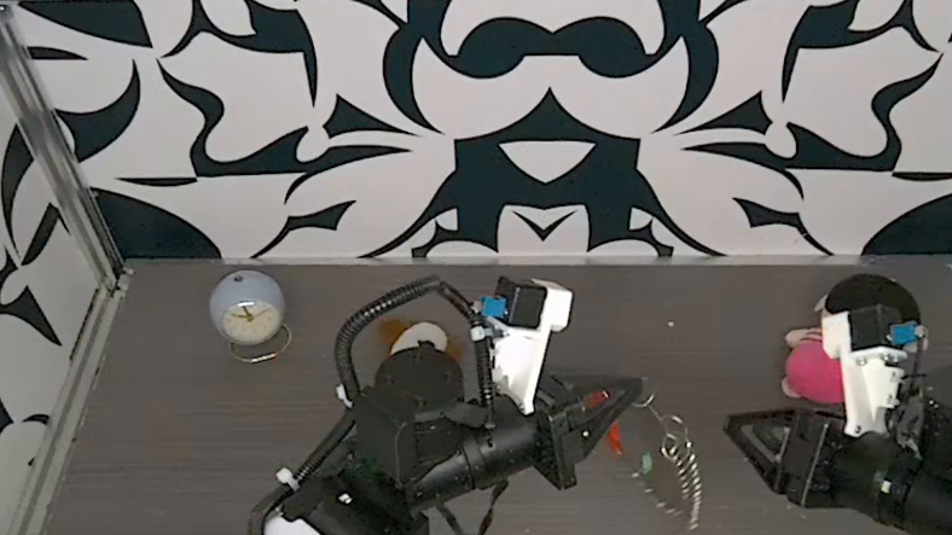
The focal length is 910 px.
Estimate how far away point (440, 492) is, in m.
0.634
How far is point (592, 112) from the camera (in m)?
1.119
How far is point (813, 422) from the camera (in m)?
0.631
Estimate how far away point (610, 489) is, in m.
0.840
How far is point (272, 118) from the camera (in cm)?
112.3
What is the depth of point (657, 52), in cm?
105.9
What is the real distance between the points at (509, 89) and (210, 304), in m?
0.440
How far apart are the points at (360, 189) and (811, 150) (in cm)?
58.1
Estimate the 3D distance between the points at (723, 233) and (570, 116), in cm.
28.5
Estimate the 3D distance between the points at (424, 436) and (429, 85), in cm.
62.8
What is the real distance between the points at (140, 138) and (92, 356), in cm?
29.2
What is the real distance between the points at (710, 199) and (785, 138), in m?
0.125
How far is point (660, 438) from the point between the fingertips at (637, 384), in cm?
4.8
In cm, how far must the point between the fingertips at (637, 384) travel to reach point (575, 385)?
7.0
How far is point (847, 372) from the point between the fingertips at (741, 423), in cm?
10.5
